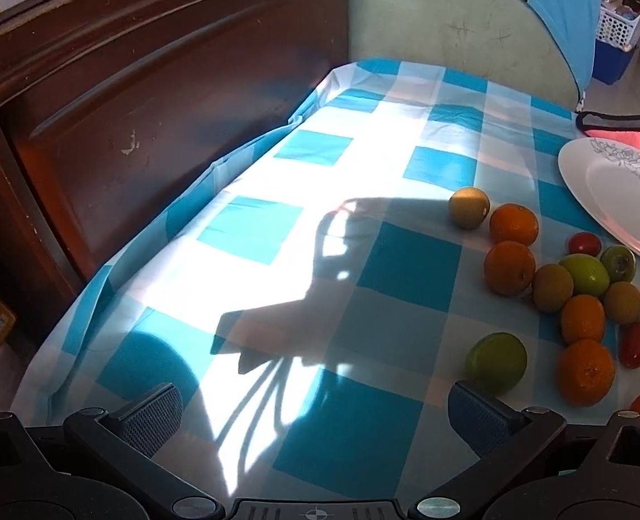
> farther from camera: pixel (339, 464) or pixel (380, 325)?
Comparing pixel (339, 464) with pixel (380, 325), the object at greater depth is pixel (380, 325).
> Q: distance between pixel (575, 512) and pixel (380, 325)? Round it.
From pixel (575, 512) to pixel (380, 325) it is 18 cm.
> Camera distance of pixel (436, 422)? Round it.
Along the camera's viewing axis, pixel (436, 422) is 18 cm out.
